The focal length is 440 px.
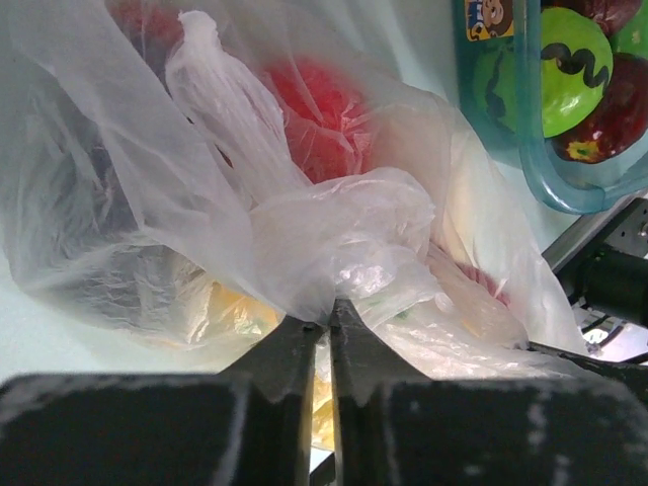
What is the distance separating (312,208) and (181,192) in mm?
42

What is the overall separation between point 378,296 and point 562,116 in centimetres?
20.5

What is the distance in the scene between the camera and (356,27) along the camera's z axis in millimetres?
268

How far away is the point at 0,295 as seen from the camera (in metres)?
0.216

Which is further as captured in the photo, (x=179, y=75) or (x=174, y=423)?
(x=179, y=75)

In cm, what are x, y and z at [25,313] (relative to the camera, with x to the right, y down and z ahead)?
(-15.2, 3.6, 22.3)

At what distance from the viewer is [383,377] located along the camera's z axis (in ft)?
0.254

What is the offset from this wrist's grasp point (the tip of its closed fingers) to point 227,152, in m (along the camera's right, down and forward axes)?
(-0.035, -0.052, 0.008)

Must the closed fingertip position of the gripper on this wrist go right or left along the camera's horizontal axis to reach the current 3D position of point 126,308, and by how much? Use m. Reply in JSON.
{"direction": "left", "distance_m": 0.093}

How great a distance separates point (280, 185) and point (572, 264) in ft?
1.224

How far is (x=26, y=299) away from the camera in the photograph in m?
0.221

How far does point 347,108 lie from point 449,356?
12.6 centimetres

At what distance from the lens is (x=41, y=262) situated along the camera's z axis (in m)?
0.195

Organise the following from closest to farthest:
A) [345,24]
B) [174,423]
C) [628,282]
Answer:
[174,423]
[345,24]
[628,282]

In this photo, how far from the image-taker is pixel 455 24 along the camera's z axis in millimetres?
297

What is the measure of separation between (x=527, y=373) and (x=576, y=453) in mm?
171

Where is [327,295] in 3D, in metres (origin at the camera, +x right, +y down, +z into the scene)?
(0.001, 0.016, 0.131)

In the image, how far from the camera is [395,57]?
0.285 m

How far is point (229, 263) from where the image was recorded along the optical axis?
0.439ft

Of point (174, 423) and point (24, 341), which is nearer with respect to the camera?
point (174, 423)

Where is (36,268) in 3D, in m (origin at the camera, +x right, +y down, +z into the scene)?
(-0.130, 0.012, 0.197)

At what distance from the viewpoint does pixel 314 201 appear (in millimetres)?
147

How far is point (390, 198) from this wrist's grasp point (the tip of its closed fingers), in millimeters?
43

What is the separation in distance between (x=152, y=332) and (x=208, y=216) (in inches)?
3.98

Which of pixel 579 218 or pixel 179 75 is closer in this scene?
pixel 179 75

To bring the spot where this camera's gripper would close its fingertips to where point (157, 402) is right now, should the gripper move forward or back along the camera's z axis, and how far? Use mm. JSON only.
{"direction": "back", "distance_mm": 116}

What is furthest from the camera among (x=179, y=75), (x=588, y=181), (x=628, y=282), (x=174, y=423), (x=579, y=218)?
(x=579, y=218)
